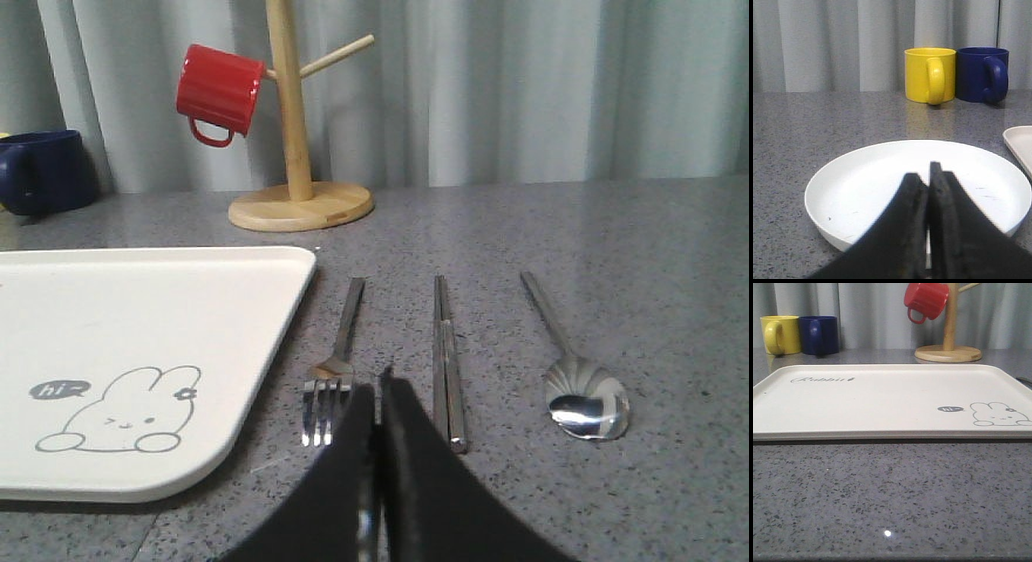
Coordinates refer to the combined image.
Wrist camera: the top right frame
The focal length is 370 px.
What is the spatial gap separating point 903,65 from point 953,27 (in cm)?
11.8

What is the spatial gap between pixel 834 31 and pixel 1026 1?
35.1cm

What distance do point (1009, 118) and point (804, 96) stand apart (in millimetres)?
360

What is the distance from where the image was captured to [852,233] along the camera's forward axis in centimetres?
28.5

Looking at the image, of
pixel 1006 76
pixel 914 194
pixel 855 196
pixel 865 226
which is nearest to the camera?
pixel 914 194

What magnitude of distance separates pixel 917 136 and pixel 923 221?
14.90 inches

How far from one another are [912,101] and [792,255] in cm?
39.2

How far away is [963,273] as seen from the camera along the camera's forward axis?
67mm

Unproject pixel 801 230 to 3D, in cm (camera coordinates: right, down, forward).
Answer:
(-6.8, 6.8, 29.8)

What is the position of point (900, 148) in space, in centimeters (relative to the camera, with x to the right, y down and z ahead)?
(0.9, 1.0, 40.1)

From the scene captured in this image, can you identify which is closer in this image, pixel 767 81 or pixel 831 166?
pixel 831 166

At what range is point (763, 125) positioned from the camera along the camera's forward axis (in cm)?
53.1

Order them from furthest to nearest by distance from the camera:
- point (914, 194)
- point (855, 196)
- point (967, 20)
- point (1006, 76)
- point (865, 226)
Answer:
point (967, 20) → point (1006, 76) → point (855, 196) → point (865, 226) → point (914, 194)

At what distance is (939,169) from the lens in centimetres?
12.4

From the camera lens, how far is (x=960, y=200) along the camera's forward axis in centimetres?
9.5

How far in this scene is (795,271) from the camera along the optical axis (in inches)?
10.06

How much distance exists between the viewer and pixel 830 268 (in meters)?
0.07

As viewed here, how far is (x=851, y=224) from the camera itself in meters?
0.30

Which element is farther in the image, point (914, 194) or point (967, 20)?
point (967, 20)

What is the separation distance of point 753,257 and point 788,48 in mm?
484

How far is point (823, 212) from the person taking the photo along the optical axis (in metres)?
0.31

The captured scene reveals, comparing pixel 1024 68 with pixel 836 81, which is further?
pixel 836 81

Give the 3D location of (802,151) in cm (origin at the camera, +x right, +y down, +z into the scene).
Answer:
(-10.2, 1.3, 44.0)
